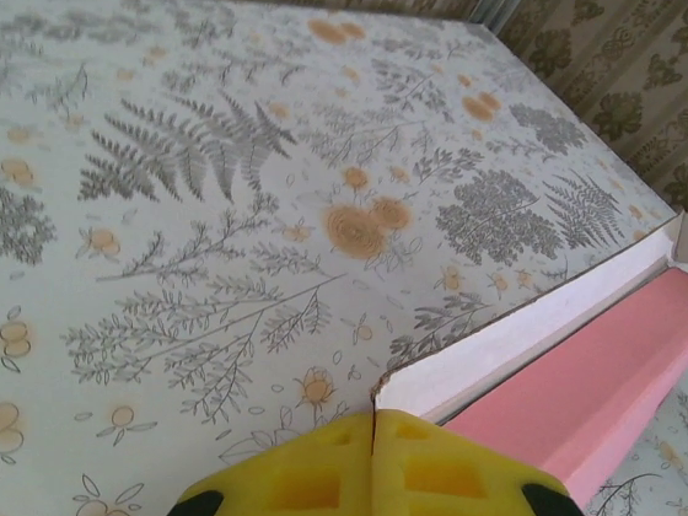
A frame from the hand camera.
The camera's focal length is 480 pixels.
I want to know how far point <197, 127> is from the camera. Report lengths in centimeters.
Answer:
approx. 32.8 cm
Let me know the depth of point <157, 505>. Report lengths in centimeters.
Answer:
approx. 19.0 cm
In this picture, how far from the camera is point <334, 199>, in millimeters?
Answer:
approx. 341 mm
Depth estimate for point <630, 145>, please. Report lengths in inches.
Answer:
approx. 26.0 in
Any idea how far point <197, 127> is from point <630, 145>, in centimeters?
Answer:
approx. 61.2 cm
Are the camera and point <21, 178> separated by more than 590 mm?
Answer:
no
